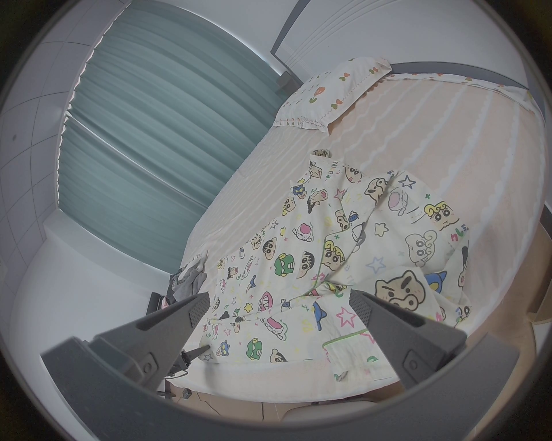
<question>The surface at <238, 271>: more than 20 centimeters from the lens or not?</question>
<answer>Yes.</answer>
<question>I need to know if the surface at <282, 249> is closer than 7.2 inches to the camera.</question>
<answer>No.</answer>
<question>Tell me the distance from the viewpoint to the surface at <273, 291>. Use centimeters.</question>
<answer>28.8 centimeters.</answer>
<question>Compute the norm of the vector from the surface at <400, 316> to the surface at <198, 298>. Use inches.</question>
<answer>4.2 inches.</answer>
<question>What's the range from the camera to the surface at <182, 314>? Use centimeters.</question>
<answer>5.9 centimeters.</answer>
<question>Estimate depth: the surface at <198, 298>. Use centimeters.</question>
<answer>7.7 centimeters.</answer>
